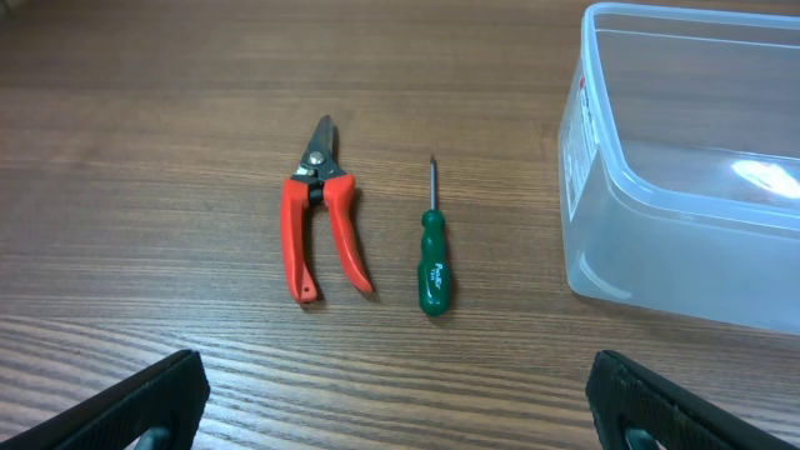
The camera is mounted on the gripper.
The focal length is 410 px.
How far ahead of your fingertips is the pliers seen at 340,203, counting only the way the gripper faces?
0.177m

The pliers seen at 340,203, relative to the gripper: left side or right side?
left

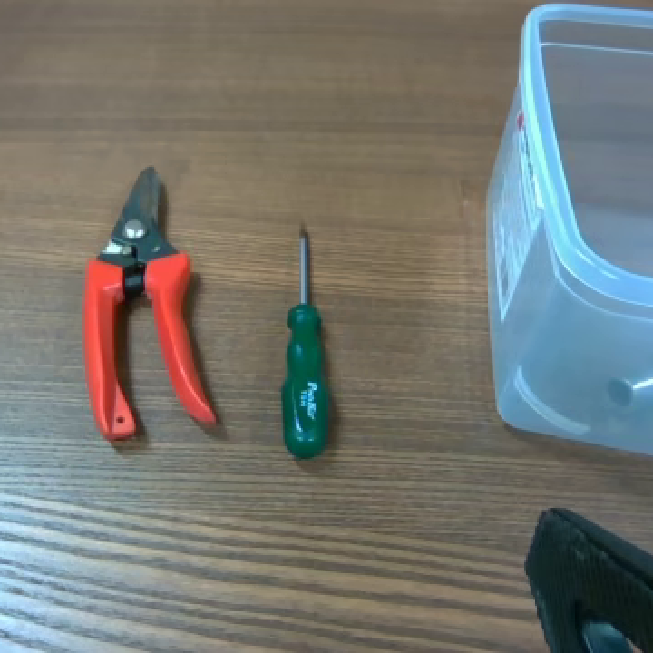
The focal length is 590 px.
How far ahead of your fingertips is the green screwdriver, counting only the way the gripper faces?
0.137m

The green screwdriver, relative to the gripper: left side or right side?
right

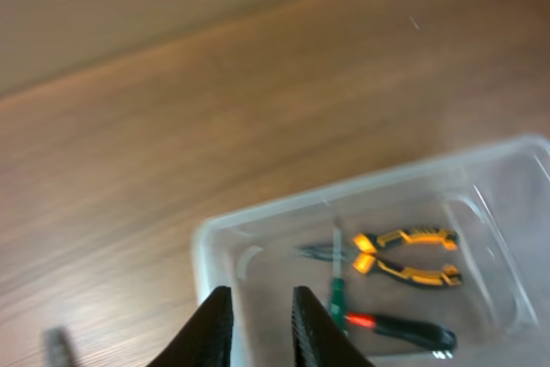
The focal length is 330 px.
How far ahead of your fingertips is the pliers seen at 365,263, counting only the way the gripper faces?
0.203m

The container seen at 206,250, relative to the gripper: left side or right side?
left

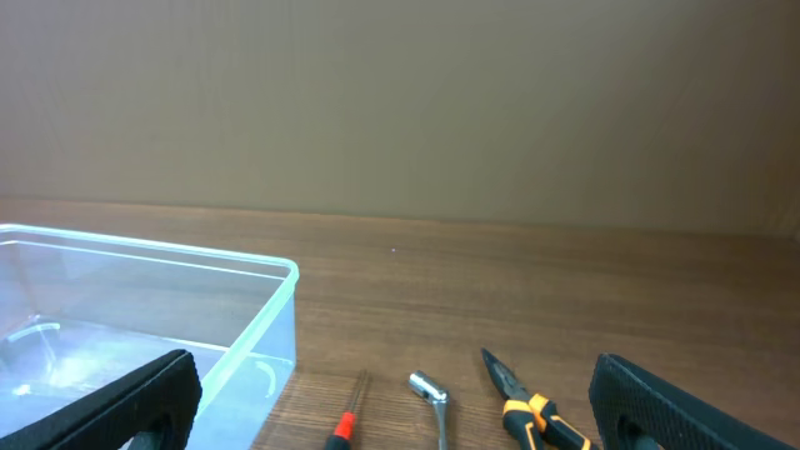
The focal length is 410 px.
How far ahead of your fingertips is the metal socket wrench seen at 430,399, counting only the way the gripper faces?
0.158m

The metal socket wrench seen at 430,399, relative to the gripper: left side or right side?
right

